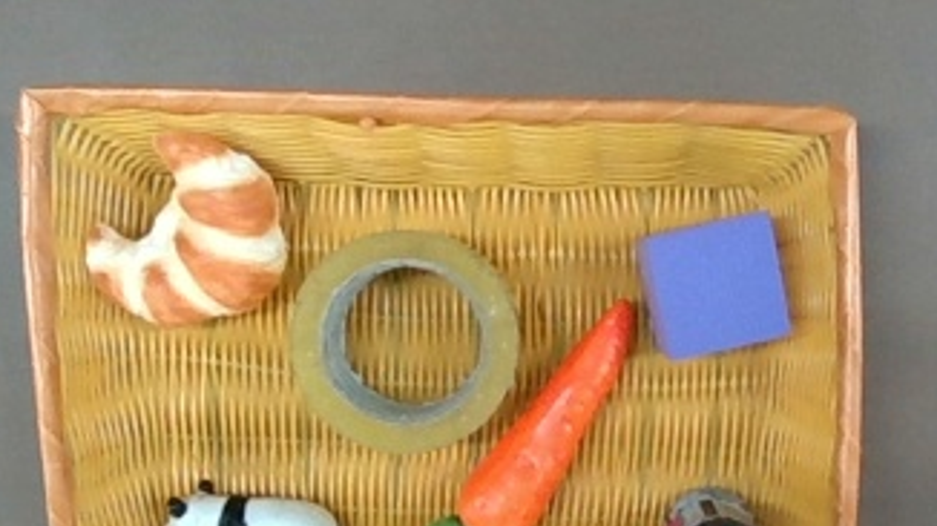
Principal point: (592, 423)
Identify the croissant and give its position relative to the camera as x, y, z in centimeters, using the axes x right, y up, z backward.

-18.5, 7.9, -53.8

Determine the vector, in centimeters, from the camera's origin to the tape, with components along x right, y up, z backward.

-9.2, -0.2, -55.3

